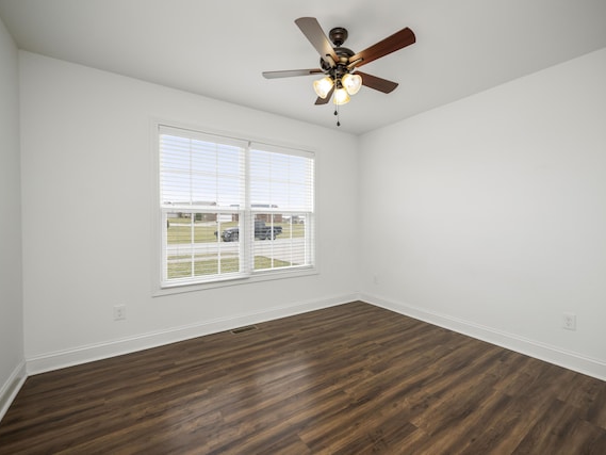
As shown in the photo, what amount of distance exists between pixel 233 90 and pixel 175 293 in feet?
7.50

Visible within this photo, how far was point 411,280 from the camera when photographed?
385cm

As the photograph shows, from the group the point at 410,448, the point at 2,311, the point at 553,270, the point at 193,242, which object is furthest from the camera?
the point at 193,242

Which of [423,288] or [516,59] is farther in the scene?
[423,288]

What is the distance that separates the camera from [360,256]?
4650 mm

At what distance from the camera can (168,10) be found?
1.98 m

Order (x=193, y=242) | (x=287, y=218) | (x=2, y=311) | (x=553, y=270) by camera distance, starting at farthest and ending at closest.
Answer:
(x=287, y=218), (x=193, y=242), (x=553, y=270), (x=2, y=311)

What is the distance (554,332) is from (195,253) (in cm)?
371

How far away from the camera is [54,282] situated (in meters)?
2.60

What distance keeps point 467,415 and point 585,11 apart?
2841mm

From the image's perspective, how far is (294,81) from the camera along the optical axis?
9.35ft

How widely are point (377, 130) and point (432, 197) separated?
1.44 metres

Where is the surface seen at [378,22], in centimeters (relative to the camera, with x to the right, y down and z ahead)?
(55, -147, 201)

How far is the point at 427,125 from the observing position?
362cm

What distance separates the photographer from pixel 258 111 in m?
3.65

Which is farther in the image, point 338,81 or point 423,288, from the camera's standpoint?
point 423,288

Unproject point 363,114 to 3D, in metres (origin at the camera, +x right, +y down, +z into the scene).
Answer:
(0.81, -1.50, 3.73)

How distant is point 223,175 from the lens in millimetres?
3443

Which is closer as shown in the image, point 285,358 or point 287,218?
point 285,358

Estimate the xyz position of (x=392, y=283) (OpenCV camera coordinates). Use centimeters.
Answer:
(133, 83, 412)

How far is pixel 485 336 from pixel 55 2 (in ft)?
15.2

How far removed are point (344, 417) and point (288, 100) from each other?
10.3ft

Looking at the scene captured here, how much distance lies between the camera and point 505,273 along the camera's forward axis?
9.42ft
